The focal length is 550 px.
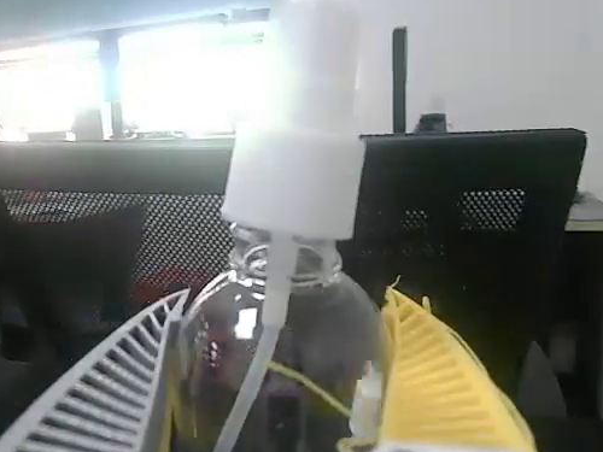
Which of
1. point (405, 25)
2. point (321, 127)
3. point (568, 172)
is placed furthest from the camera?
point (405, 25)

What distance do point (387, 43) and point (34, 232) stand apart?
1.87 meters

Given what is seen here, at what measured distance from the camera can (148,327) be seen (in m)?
0.11

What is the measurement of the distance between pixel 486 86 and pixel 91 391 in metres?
2.14

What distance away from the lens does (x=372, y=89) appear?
214.4 centimetres

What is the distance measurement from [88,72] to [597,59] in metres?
2.05

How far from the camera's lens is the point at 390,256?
41.8 cm

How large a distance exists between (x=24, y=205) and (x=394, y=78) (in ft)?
6.05

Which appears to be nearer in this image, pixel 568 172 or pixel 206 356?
pixel 206 356

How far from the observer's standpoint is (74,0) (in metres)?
2.38

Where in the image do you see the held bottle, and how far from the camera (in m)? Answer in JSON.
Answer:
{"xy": [303, 339], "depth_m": 0.100}

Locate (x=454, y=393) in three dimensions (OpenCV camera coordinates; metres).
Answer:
(0.025, 0.028, 0.094)

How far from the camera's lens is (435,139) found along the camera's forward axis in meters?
0.37

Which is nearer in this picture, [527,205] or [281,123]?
[281,123]

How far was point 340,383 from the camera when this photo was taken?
10.1cm

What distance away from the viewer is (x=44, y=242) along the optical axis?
0.47m

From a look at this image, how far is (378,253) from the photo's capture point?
1.365 ft

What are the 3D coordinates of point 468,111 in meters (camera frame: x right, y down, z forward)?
(0.618, -0.426, 2.057)
